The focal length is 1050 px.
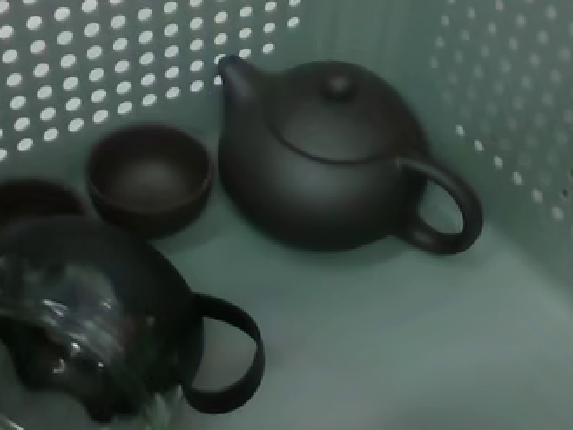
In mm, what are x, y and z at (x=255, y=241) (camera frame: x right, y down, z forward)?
(-12, 10, 398)

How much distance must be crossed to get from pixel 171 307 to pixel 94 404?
0.144ft

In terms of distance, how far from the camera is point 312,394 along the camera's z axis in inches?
14.07

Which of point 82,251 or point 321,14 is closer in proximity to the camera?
point 82,251

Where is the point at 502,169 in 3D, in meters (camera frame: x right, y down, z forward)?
(0.080, -0.017, 0.390)

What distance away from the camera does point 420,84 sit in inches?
16.18

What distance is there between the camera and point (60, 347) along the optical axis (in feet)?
1.131

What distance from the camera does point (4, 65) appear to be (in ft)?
1.146

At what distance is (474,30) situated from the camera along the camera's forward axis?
14.60 inches

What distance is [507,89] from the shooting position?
37.0 centimetres

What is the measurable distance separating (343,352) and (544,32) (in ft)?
0.421

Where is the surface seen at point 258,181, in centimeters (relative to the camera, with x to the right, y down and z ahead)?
(-1.0, -1.2, 37.8)

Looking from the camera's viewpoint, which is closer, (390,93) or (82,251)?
(82,251)

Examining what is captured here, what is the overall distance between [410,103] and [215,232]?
0.311ft

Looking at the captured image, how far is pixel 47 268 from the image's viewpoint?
0.319 meters

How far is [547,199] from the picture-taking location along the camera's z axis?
376mm

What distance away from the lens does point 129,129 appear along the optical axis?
39.5cm

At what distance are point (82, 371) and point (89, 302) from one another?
0.038m

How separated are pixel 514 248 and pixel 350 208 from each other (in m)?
0.072

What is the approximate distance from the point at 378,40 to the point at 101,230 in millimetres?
141

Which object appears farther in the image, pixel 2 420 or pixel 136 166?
pixel 136 166
